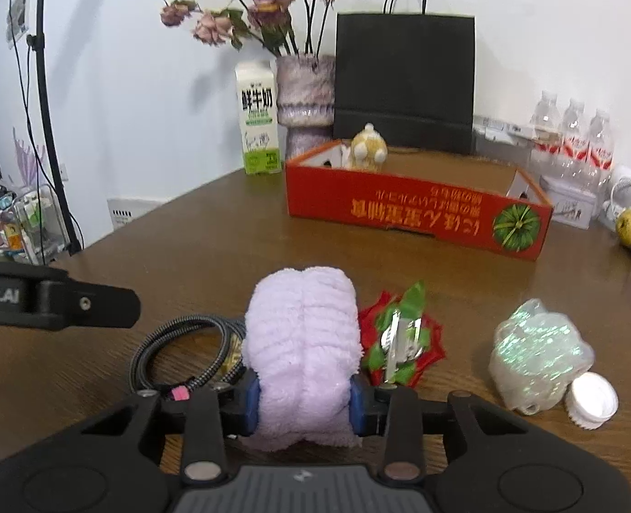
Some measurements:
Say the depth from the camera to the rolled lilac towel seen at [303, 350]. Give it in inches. Looks like 4.8in.
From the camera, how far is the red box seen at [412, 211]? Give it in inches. Around 15.0in.
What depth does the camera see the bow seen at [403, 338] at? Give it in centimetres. 19.1cm from the camera.
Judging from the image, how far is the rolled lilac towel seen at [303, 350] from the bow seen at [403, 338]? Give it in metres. approx 0.090m
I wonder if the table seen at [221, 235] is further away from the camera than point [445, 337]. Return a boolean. true
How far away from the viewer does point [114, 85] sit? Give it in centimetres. 90.9cm from the camera.
